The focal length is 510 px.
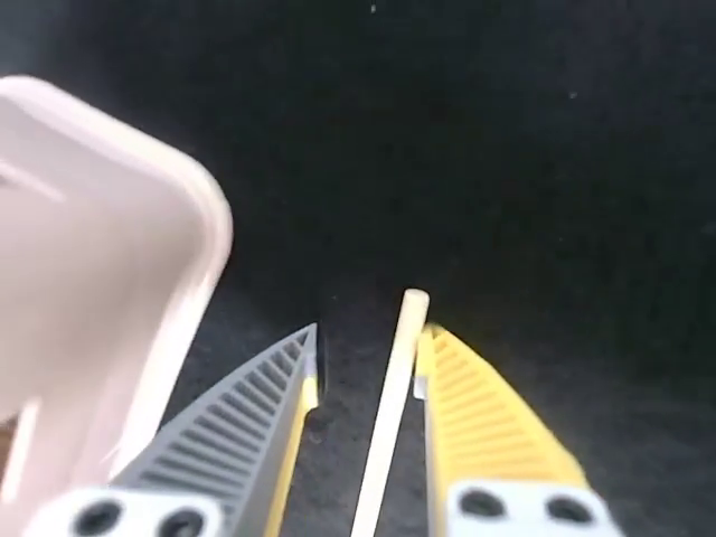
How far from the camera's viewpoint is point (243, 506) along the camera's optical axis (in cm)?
7.7

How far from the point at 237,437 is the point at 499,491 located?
45 mm

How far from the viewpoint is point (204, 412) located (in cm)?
9.7

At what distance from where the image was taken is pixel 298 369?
4.37 inches

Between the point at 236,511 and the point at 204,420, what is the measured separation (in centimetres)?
2.3

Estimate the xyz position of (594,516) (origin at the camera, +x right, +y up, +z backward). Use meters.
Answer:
(0.036, -0.036, -0.073)

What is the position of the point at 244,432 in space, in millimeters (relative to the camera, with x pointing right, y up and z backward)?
(-19, -31, -93)

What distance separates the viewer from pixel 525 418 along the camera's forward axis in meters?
0.096

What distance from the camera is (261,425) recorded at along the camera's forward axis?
0.313 ft

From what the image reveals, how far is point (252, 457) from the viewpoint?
0.087m

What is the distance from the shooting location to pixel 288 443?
4.07 inches

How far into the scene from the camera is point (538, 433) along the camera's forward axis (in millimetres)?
92

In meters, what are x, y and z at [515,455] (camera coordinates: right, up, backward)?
(0.029, -0.033, -0.087)

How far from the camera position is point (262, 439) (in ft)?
0.302
